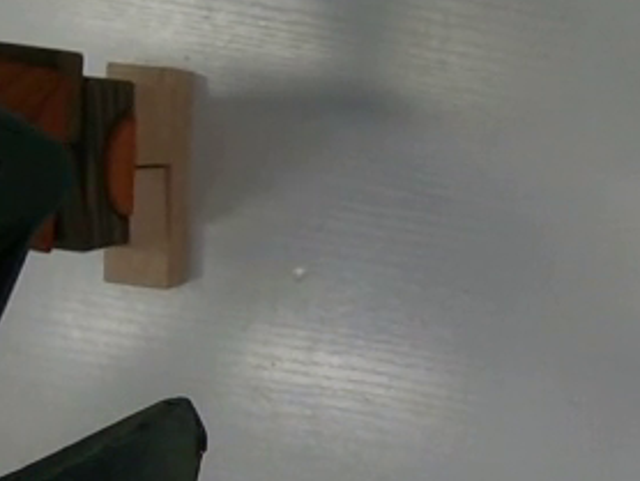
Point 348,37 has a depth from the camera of 37 cm.
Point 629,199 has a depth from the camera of 34 cm.
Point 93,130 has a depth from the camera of 33 cm.
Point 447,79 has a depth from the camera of 36 cm.
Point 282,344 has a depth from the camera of 39 cm.
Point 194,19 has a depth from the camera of 39 cm.
